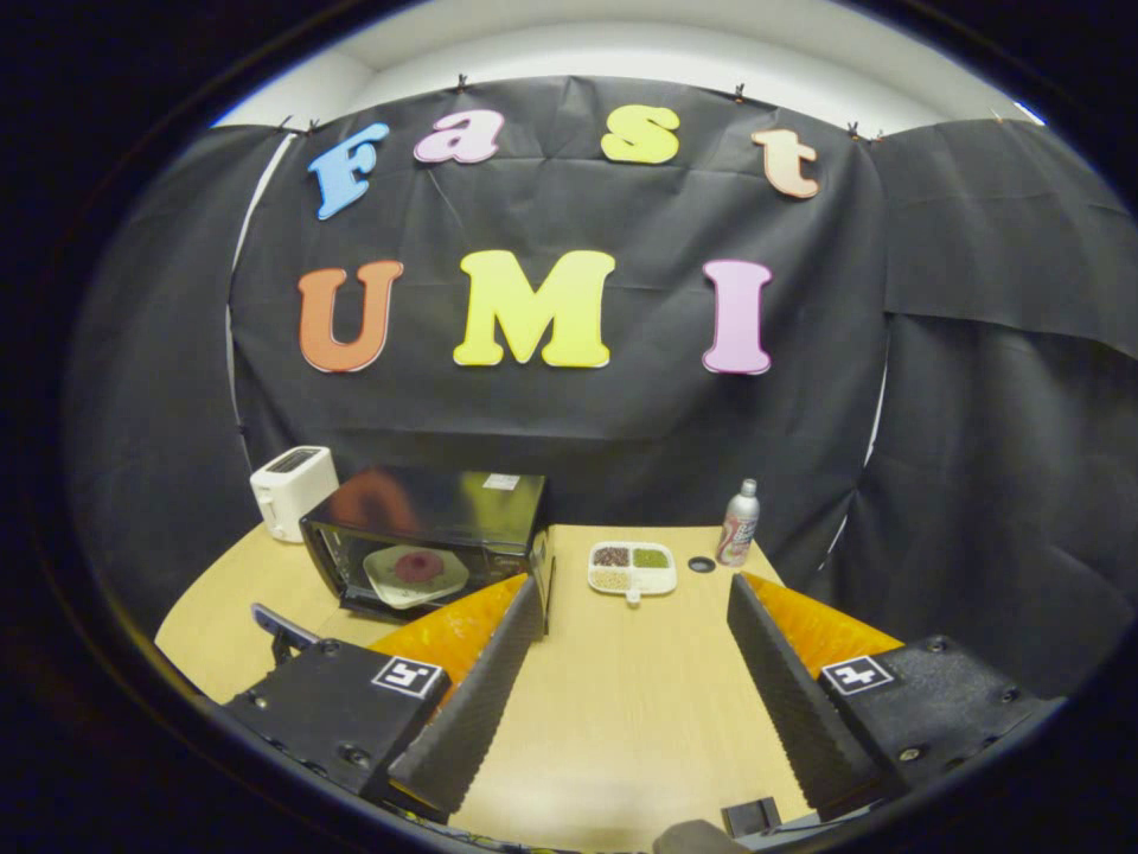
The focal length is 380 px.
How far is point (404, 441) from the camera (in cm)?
77.9
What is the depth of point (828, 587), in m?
0.967
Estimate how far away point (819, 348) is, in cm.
81.9
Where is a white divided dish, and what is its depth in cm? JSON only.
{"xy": [605, 577], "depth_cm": 61.0}
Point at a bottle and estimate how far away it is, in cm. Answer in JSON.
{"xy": [742, 514], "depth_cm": 64.3}
